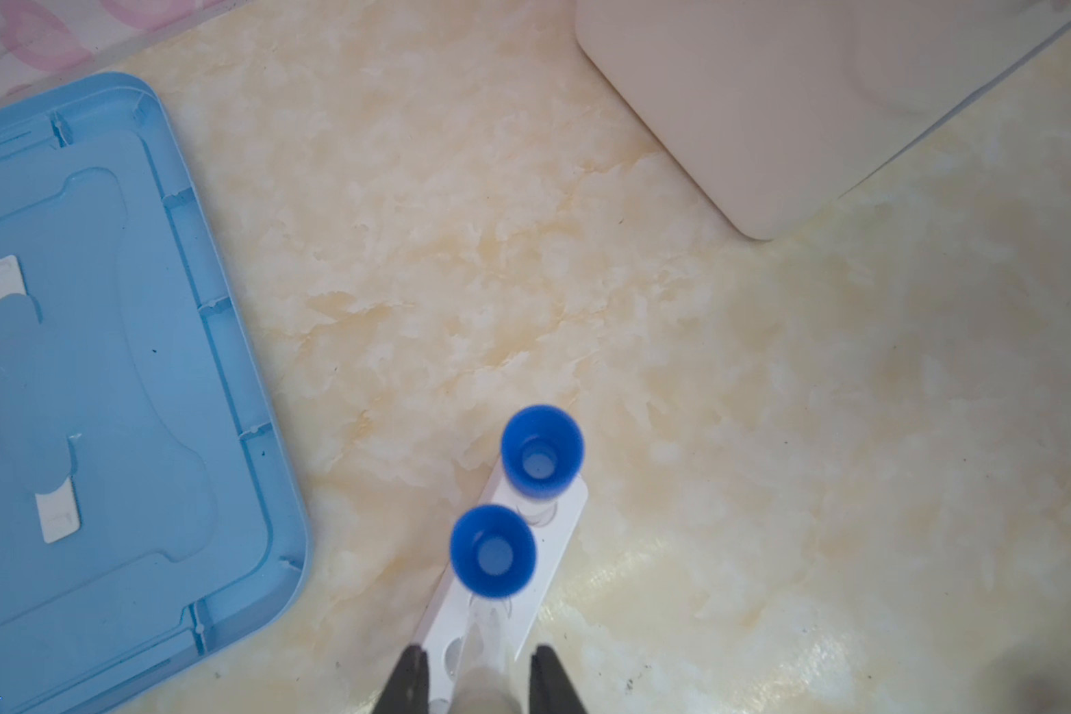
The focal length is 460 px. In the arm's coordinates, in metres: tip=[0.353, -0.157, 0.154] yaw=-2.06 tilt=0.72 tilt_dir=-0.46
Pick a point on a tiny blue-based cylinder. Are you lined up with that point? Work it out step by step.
Tiny blue-based cylinder: at (540, 437)
Spot straight below the gripper: (470, 675)
Offset right in the image ≈ 0.013 m
Offset up in the image ≈ 0.042 m
Image right, in the arm's axes = (cos(yaw), sin(yaw)) = (cos(-2.06), sin(-2.06)) = (-0.470, -0.883)
Image up, in the arm's axes = (-sin(yaw), cos(yaw)) = (0.883, -0.470)
Move = offset right · image right + offset up · image up = 0.013 · (-0.470, -0.883) + 0.042 · (0.883, -0.470) = (0.031, -0.031) m
New position = tip + move = (0.353, -0.157) + (0.031, -0.031) = (0.384, -0.188) m
Length of the move = √(0.031² + (-0.031)²) = 0.044 m
Lined up (within 0.02 m)? 0.044 ≥ 0.02, so no
